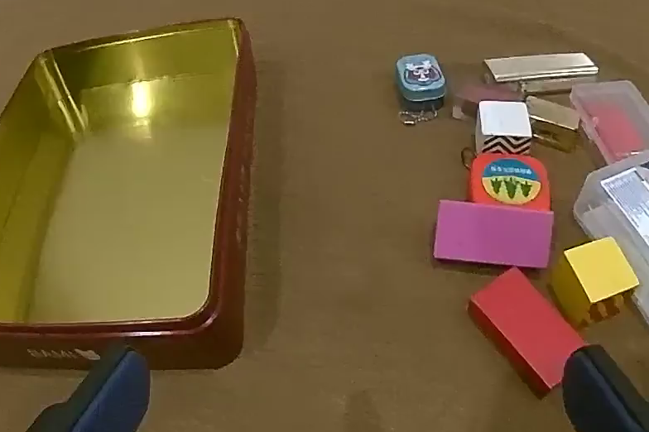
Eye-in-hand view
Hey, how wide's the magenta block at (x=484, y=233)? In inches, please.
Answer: Around 1.1 inches across.
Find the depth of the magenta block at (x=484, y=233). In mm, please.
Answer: Estimated at 233 millimeters.
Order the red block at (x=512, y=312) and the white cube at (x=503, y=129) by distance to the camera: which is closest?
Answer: The red block.
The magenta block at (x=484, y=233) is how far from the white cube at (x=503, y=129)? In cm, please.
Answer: I'd say 6.2 centimeters.
